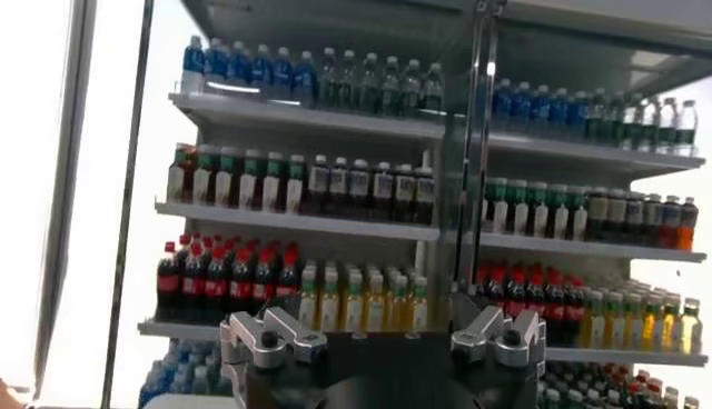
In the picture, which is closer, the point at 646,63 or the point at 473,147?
the point at 473,147

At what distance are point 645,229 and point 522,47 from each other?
785 millimetres

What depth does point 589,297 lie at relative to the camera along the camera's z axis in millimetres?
1256

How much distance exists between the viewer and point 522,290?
120.9cm

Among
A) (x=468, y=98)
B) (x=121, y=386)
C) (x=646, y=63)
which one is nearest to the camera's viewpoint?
(x=468, y=98)

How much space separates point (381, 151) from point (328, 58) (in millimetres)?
407

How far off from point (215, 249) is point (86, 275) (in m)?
0.943

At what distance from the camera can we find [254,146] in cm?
147.5

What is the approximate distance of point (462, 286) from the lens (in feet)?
3.485

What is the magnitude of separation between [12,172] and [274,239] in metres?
1.270

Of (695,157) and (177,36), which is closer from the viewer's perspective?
(695,157)

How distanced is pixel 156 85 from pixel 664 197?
2.111m

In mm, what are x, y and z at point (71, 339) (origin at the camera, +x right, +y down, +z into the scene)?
(-1292, 585, 1650)

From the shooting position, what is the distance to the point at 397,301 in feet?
3.826

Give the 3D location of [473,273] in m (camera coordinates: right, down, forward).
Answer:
(0.339, 0.183, 1.060)

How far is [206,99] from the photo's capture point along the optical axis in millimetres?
1169

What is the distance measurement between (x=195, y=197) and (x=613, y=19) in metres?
1.382

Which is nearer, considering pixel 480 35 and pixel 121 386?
pixel 480 35

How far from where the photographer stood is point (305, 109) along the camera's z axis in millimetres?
1169

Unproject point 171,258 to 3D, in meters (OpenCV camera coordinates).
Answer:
(-0.564, 0.146, 1.117)

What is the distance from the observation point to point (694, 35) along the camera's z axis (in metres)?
1.155

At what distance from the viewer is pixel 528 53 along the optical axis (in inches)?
51.70

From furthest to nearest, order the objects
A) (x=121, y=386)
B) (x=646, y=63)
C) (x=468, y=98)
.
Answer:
(x=121, y=386) > (x=646, y=63) > (x=468, y=98)
